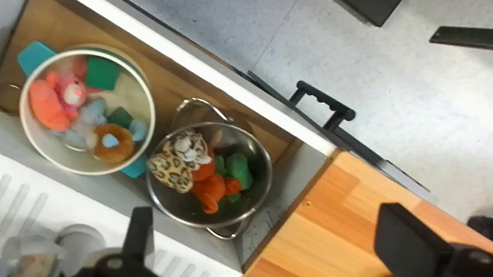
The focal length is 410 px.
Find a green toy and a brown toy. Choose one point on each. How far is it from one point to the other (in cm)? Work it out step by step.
Green toy: at (239, 167), depth ≈ 45.7 cm
Brown toy: at (112, 149), depth ≈ 39.9 cm
Offset in the image plane ≈ 13.0 cm
Depth offset = 45.7 − 39.9 = 5.8 cm
Distance = √(offset in the image plane² + depth offset²) = √(13.0² + 5.8²) = 14.2 cm
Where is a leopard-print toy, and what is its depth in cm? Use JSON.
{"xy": [165, 167], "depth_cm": 40.8}
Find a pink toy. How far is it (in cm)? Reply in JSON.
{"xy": [49, 102], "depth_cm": 38.3}
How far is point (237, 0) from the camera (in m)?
0.882
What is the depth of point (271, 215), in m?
0.441
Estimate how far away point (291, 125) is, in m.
0.394
